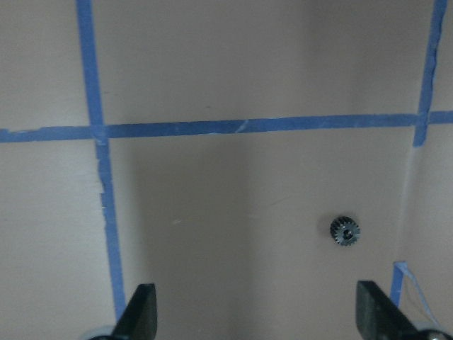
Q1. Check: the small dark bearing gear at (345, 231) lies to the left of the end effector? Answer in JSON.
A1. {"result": false}

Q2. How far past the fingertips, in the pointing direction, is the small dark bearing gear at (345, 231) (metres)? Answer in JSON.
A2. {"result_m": 0.109}

